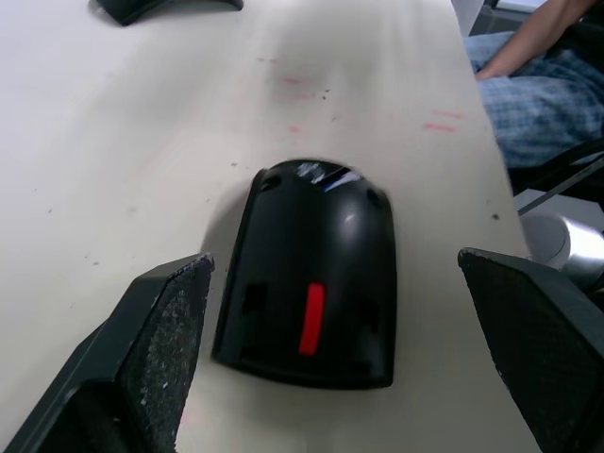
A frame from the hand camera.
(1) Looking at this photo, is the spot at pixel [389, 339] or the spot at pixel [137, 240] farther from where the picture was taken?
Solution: spot at pixel [137, 240]
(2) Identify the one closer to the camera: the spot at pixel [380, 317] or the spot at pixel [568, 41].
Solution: spot at pixel [380, 317]
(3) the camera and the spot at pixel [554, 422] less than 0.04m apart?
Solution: no
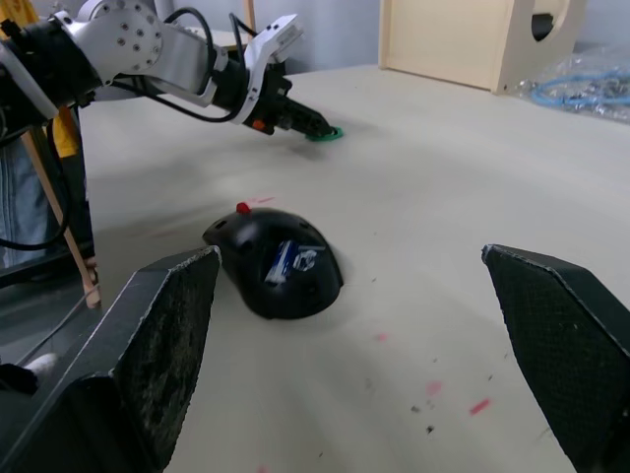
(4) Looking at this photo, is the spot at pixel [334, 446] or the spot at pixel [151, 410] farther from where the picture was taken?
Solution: spot at pixel [334, 446]
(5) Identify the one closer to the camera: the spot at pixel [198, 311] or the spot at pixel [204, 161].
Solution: spot at pixel [198, 311]
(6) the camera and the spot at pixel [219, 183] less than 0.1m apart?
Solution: no
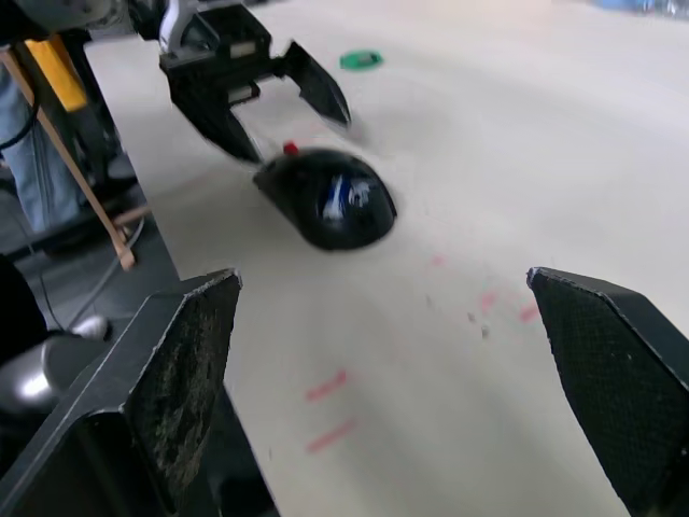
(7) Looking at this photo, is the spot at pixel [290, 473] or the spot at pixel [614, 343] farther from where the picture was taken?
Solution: spot at pixel [290, 473]
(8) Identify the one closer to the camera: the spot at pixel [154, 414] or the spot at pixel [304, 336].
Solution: spot at pixel [154, 414]
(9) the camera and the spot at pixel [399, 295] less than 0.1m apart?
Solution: no
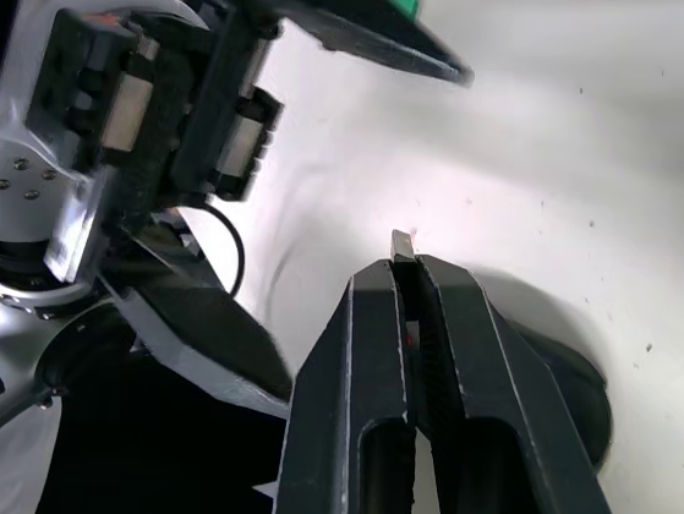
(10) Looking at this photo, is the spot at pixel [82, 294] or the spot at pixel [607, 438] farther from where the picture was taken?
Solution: spot at pixel [82, 294]
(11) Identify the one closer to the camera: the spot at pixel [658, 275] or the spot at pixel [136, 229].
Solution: spot at pixel [136, 229]
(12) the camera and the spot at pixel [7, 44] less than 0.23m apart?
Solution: yes
